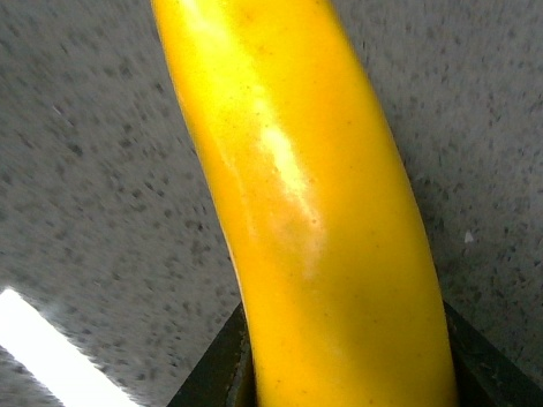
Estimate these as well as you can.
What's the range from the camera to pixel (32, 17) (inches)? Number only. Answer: 6.2
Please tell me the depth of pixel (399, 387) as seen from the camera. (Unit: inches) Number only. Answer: 2.6
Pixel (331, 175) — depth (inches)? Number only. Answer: 2.7
